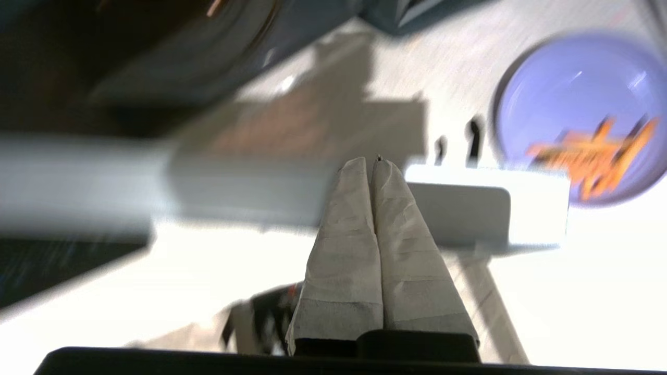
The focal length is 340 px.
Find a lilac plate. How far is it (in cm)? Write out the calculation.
Pixel: (591, 78)
Opposite edges: (581, 35), (581, 203)
Apparent span = 203 - 35 = 168 px
True span: about 18.4 cm
Depth = focal length * true span / apparent span = 340 * 18.4 / 168 = 37.2 cm
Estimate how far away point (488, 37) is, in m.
0.382
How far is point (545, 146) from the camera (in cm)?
37.5
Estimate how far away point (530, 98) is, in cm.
37.5
